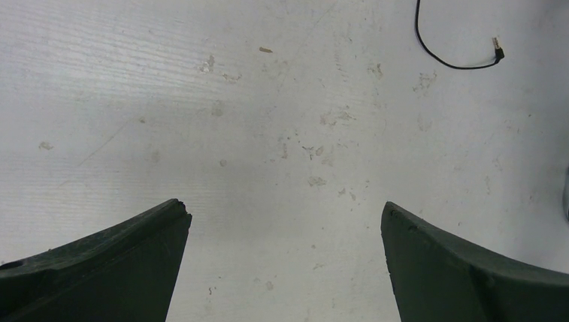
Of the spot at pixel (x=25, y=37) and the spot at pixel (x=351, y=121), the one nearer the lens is the spot at pixel (x=25, y=37).
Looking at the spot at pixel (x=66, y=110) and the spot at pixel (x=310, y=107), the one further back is the spot at pixel (x=310, y=107).
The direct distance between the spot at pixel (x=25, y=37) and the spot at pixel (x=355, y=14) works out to 28 centimeters.
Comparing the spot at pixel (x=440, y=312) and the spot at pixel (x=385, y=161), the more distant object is the spot at pixel (x=385, y=161).
